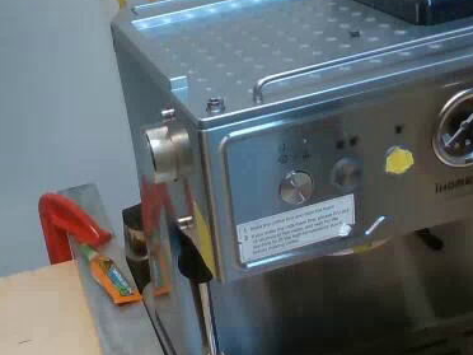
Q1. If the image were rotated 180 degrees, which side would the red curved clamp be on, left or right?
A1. Right

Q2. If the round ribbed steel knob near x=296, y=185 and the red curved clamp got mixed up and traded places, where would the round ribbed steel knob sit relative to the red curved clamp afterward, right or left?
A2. Left

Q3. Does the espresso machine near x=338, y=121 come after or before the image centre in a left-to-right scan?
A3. After

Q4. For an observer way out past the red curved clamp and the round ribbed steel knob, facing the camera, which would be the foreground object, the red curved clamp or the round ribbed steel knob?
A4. The red curved clamp

